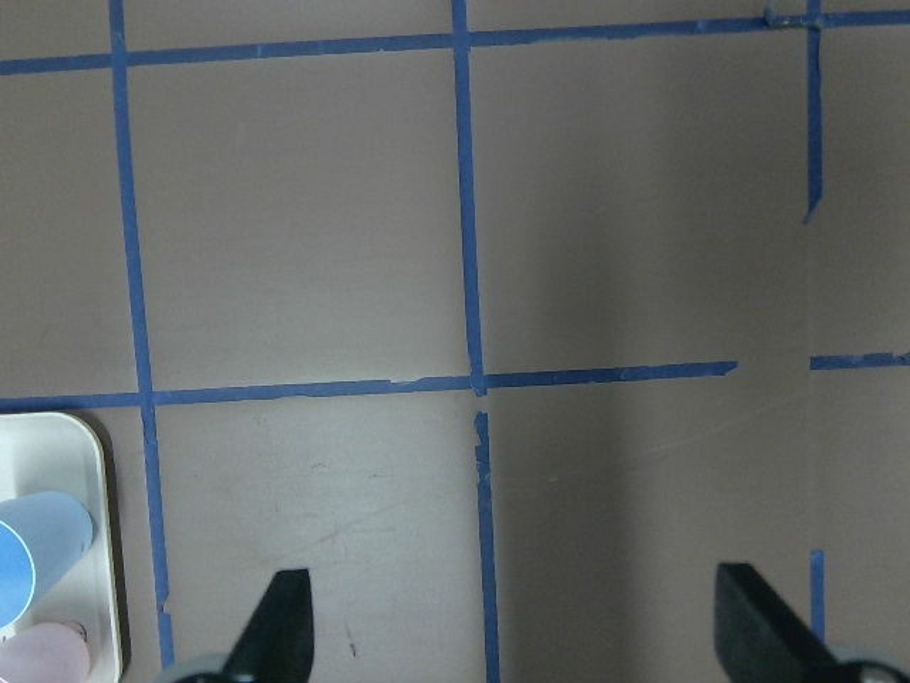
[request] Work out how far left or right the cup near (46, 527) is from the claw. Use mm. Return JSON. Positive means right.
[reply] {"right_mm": -282}
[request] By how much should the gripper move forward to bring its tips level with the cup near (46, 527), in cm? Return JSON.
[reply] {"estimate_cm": 25.5}
